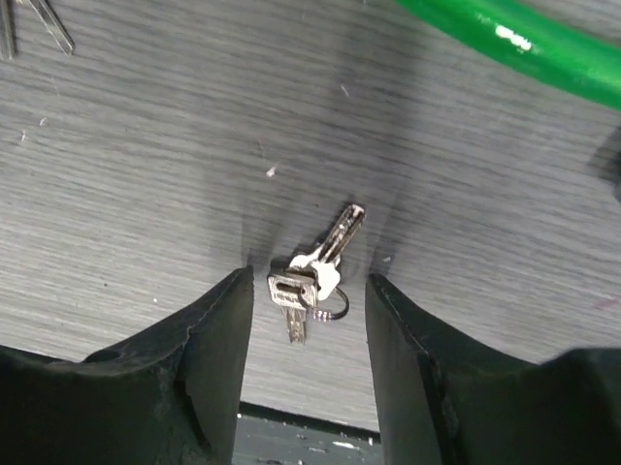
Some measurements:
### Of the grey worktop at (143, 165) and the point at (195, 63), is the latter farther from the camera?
nope

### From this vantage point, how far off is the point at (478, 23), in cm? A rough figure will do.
9 centimeters

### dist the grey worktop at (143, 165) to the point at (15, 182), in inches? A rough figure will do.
2 inches

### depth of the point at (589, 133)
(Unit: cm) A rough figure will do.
11 centimeters

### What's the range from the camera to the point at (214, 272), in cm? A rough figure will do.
16 centimeters

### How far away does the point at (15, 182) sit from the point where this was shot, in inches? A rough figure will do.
6 inches

